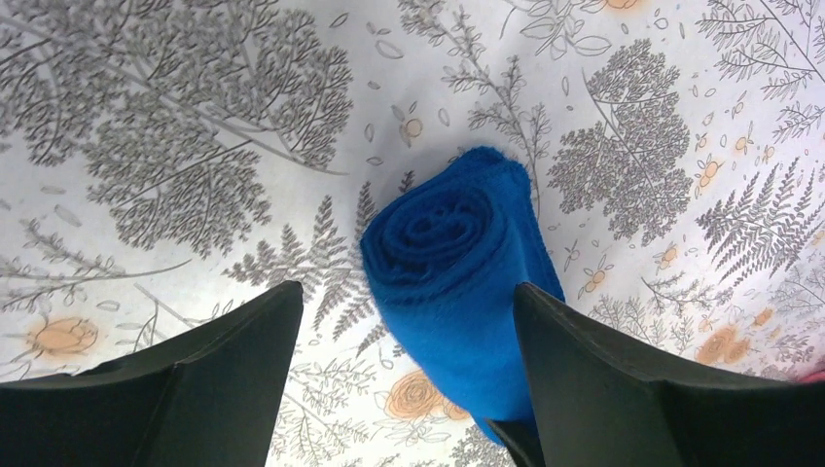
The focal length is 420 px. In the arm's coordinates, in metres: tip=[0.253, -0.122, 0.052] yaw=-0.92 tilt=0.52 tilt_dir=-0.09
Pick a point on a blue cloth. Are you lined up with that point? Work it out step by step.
Blue cloth: pixel (450, 242)
Spot straight below the gripper: (390, 266)
Gap right in the image ≈ 0.022 m
Gap up in the image ≈ 0.009 m
Image right, in the arm's axes = (cos(yaw), sin(yaw)) = (cos(-0.92), sin(-0.92)) = (0.606, -0.796)
Image up, in the arm's axes = (-sin(yaw), cos(yaw)) = (0.796, 0.606)
Move = gap right · image right + gap up · image up = 0.022 · (0.606, -0.796) + 0.009 · (0.796, 0.606) = (0.020, -0.012) m
New position = tip + move = (0.253, -0.122) + (0.020, -0.012) = (0.273, -0.134) m
Distance to move = √(0.020² + (-0.012)²) = 0.023 m
Lined up (within 0.02 m)? 0.023 ≥ 0.02, so no
